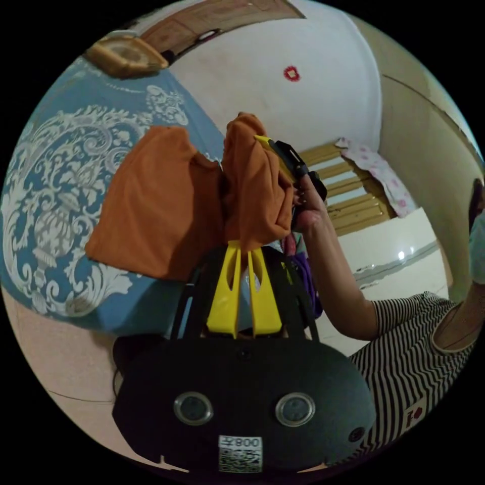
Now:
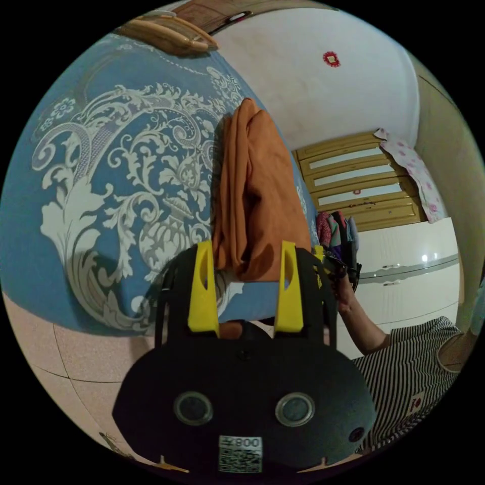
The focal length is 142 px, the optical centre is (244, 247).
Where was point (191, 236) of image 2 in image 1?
[73, 225]
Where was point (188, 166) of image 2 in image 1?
[87, 169]
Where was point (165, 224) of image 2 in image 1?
[55, 213]
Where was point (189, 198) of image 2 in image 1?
[80, 194]
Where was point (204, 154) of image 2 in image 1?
[108, 158]
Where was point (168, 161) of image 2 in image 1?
[72, 166]
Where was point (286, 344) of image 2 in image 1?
on the gripper
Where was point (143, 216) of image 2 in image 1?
[42, 206]
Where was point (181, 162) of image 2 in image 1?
[82, 166]
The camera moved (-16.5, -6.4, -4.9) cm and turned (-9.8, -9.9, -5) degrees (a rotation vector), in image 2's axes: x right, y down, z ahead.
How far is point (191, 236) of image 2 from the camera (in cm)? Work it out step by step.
Same point in image 1: (73, 225)
Lens distortion: too large to triangulate
Estimated depth ≈ 20.0 cm
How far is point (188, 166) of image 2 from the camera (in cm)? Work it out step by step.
Same point in image 1: (87, 169)
Lens distortion: too large to triangulate
Estimated depth ≈ 20.5 cm
